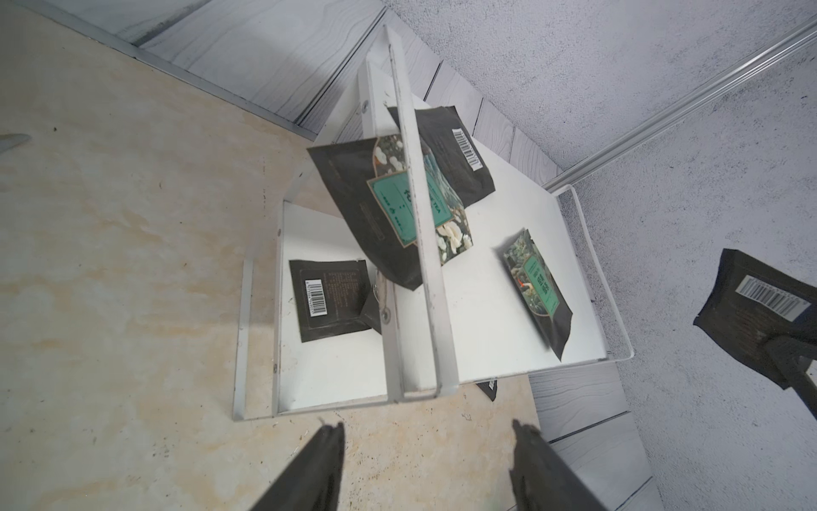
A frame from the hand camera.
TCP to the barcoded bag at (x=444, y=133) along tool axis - 17.7 centimetres
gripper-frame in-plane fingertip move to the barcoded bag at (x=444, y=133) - 2.0 centimetres right, 7.7 centimetres up
